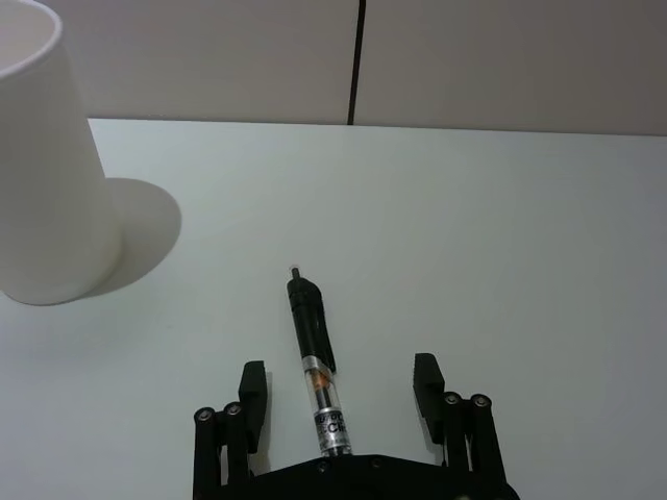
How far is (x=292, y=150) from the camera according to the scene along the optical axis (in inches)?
11.35

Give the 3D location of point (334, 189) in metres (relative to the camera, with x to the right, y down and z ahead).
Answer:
(0.002, -0.040, 0.265)

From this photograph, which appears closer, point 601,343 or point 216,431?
point 216,431

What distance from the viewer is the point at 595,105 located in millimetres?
307

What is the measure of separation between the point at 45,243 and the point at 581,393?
0.247 meters

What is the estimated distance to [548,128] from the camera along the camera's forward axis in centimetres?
32.2

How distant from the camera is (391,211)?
25.4cm

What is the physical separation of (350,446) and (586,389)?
0.373 ft

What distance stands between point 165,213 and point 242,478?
6.83 inches

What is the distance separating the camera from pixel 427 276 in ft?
0.741

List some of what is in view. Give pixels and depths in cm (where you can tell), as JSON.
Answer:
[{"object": "clear barrel", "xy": [325, 396]}, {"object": "white paper cup", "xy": [47, 177], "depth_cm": 15.5}]

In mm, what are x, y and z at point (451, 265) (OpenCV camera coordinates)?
(68, 8, 231)

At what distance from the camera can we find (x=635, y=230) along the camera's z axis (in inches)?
9.94

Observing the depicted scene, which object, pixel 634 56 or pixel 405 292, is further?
pixel 634 56

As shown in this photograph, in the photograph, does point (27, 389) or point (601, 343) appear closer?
point (27, 389)

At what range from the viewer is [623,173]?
28.5 cm

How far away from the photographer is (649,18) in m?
0.258

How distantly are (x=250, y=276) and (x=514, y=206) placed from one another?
0.560 feet
